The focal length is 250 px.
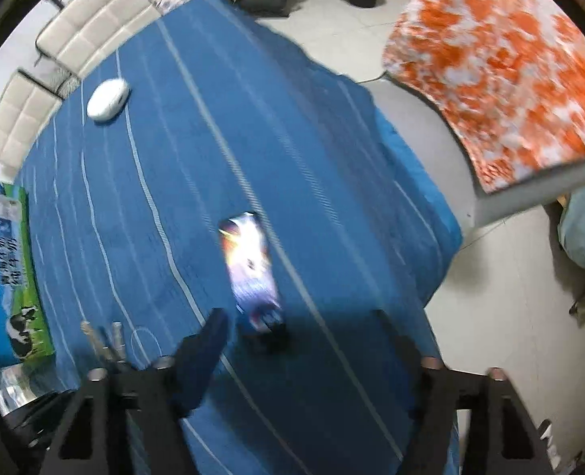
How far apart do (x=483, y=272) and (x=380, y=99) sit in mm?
761

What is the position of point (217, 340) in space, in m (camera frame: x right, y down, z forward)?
(-0.031, 0.042, 0.093)

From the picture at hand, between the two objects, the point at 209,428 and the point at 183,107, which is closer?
the point at 209,428

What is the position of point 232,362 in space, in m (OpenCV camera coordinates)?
(-0.039, 0.079, 0.139)

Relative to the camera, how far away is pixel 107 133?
0.173 meters

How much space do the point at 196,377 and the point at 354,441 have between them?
12.7cm

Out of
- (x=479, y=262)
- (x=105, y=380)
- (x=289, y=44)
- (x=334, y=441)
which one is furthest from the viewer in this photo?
(x=479, y=262)

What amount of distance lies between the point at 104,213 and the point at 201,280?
114 mm

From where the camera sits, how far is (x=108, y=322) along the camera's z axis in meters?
0.156

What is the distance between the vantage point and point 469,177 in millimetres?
388

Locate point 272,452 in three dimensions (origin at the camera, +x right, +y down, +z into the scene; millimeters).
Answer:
(-16, 156, 129)

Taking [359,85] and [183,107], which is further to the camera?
[359,85]

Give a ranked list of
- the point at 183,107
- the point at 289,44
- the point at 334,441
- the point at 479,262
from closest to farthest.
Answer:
the point at 334,441 < the point at 183,107 < the point at 289,44 < the point at 479,262

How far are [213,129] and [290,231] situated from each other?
3.57 inches

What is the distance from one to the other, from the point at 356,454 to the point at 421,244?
308 mm

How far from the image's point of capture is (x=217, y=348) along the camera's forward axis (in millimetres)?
92

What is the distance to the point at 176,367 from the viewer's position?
0.068 meters

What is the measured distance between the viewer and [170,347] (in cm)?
14.6

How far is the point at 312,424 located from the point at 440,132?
52.3cm

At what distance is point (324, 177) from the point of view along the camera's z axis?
141mm

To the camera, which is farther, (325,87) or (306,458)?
(325,87)

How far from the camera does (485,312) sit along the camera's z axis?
72.7cm

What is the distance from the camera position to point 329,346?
0.432ft
